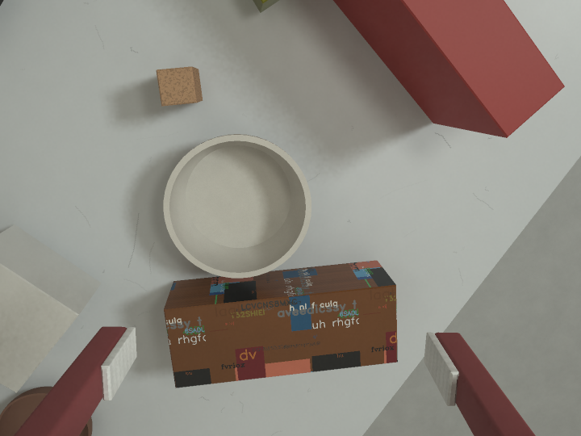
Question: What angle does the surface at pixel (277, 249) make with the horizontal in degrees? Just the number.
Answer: 80

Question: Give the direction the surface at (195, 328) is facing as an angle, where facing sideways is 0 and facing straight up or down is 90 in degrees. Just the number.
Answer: 90

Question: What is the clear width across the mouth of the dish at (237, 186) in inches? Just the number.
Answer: 4

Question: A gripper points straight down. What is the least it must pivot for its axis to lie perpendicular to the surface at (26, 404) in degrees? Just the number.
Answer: 0

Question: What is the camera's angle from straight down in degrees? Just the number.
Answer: 16

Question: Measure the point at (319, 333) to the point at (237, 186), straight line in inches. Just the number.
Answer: 5

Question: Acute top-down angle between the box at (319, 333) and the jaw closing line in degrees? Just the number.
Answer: 6

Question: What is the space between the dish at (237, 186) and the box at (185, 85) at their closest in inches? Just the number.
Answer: 1

